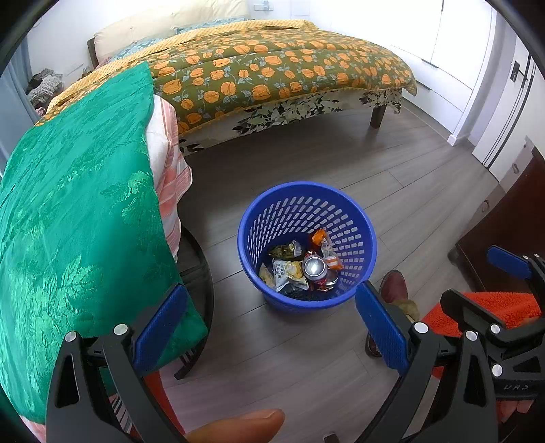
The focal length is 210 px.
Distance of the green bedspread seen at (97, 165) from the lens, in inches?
5.9

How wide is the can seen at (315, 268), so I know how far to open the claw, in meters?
0.058

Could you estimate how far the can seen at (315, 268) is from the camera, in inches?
19.1

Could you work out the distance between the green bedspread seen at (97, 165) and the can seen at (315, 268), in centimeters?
46.4

